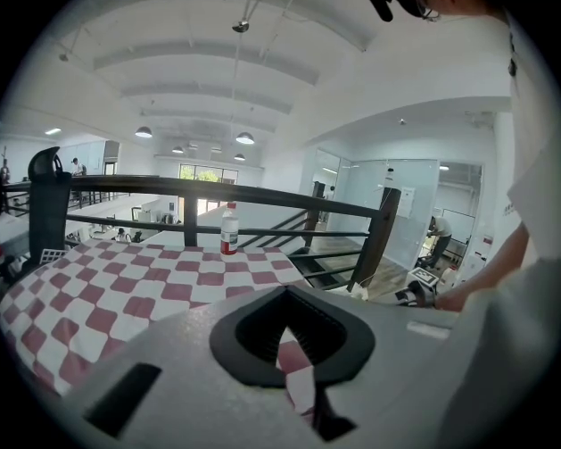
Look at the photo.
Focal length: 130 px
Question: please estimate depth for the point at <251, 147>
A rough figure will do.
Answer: 5.4 m

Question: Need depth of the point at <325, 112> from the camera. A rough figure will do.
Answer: 2.1 m

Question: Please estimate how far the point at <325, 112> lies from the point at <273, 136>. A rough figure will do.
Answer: 3.3 m

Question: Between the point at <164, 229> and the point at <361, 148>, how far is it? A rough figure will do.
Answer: 4.8 m

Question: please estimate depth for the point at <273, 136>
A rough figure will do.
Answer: 4.8 m

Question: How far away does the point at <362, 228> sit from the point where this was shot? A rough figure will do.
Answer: 3.1 m

